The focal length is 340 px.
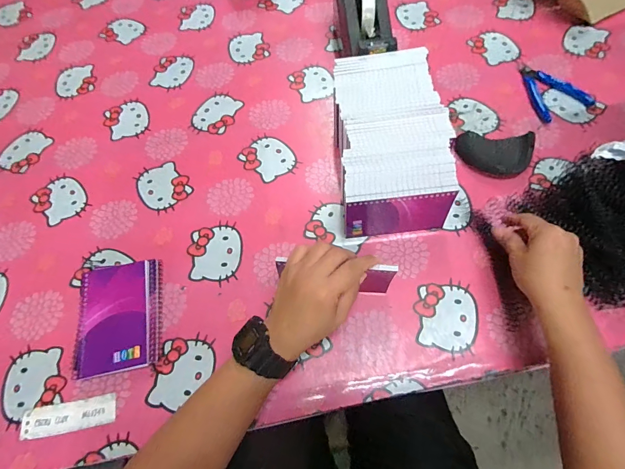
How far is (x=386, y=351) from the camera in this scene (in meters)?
0.404

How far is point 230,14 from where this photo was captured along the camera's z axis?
0.683 m

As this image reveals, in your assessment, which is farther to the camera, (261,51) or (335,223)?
(261,51)

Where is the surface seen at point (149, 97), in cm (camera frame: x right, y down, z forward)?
(-28.2, -23.7, 59.4)

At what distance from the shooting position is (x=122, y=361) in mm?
398

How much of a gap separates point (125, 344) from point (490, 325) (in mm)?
433

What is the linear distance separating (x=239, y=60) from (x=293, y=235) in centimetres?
36.8

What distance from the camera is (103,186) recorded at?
51.7cm

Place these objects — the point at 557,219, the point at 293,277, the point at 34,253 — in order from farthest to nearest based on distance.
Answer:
1. the point at 34,253
2. the point at 557,219
3. the point at 293,277

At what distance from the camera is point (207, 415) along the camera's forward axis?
0.334 meters

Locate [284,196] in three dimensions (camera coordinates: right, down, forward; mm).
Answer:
(-41, -55, 496)

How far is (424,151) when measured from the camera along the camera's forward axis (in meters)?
0.418

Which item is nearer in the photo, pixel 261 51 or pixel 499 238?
pixel 499 238

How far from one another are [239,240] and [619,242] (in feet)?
1.517

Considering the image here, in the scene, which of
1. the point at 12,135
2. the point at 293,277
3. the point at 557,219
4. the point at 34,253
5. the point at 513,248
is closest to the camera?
the point at 293,277

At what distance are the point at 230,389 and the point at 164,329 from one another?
14.1 cm

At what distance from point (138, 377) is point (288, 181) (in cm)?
31.8

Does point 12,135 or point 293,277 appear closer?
point 293,277

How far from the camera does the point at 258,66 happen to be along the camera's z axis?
61.3cm

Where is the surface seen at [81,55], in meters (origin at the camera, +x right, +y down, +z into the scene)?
(-0.444, -0.344, 0.658)

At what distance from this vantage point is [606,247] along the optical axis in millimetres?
400

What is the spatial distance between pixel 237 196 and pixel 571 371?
0.436m

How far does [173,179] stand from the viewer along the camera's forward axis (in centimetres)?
51.8
